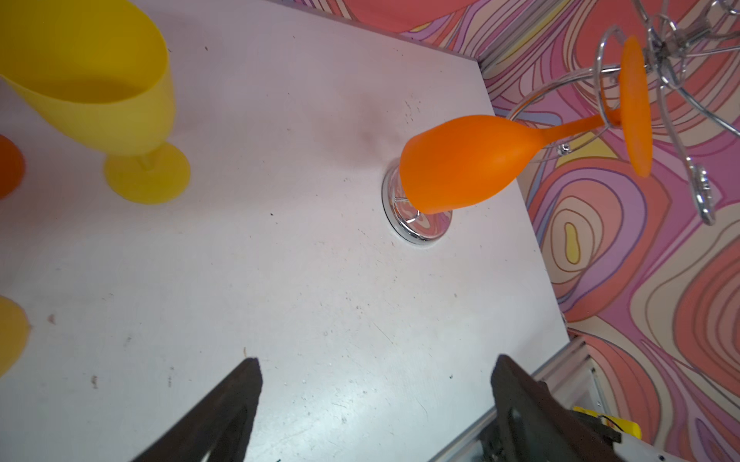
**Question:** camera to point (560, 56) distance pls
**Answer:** 60.6 centimetres

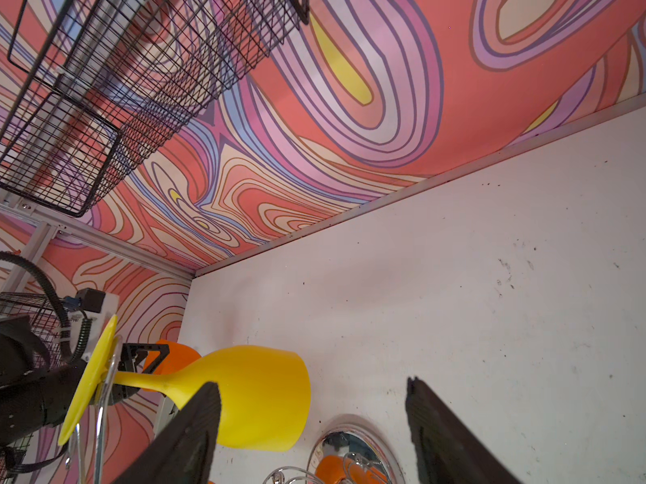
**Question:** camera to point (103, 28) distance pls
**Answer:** 28.9 centimetres

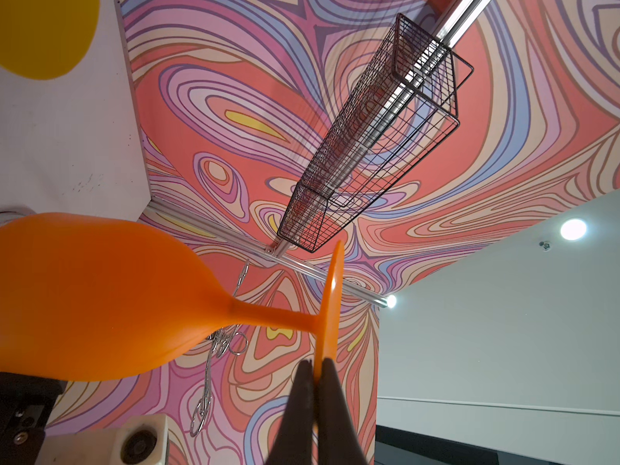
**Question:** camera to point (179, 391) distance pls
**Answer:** 70.9 centimetres

